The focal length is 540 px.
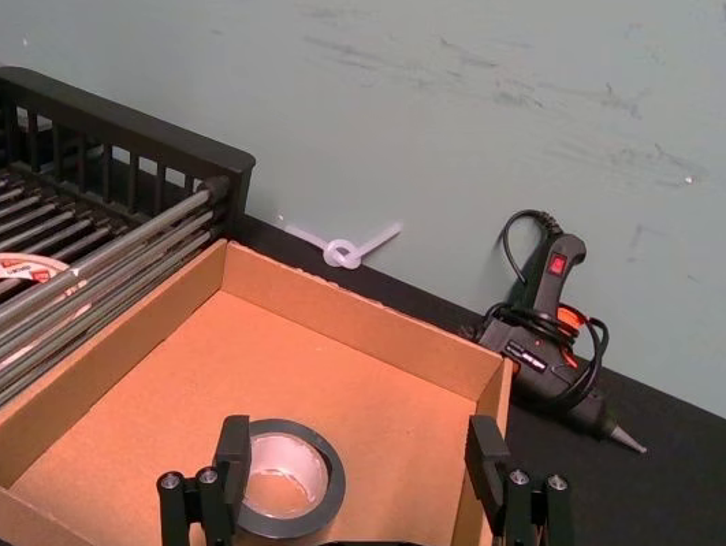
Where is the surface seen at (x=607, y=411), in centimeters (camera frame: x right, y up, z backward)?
(15.0, -8.5, -33.5)

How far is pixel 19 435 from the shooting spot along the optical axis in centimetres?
21.7

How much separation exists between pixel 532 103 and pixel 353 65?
0.12m

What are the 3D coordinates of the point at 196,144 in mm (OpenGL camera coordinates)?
(-111, 85, -352)

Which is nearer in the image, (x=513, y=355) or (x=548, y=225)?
(x=513, y=355)

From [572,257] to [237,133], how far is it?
274mm

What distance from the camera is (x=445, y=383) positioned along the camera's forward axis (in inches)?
13.53

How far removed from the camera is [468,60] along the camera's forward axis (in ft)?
1.14

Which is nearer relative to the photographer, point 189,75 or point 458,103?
point 458,103

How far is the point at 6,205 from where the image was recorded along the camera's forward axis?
378 millimetres

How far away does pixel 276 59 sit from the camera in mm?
396

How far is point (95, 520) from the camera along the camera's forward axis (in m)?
0.22

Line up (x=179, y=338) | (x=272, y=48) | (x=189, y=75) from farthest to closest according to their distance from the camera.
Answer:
(x=189, y=75) → (x=272, y=48) → (x=179, y=338)

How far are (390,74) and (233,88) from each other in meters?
0.13

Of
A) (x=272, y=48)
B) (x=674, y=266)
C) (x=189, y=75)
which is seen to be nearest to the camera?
(x=674, y=266)

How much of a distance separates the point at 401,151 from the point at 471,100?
6.1 centimetres

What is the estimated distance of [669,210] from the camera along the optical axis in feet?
1.13

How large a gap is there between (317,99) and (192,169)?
0.11m

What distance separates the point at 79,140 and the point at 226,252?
0.440 ft

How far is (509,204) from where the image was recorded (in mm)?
379

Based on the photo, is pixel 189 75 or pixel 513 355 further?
pixel 189 75

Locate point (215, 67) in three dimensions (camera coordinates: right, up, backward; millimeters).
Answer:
(-117, 162, -419)

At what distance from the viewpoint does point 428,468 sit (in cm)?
28.9
